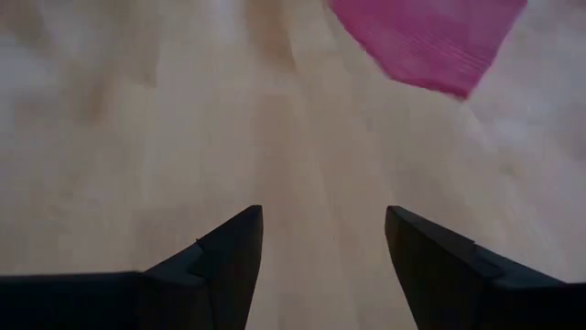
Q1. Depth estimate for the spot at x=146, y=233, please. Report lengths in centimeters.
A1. Roughly 19.4 cm.

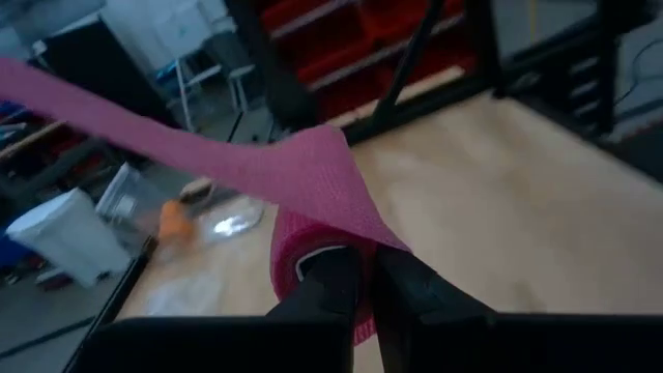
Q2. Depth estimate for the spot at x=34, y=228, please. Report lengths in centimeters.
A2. Roughly 203.9 cm.

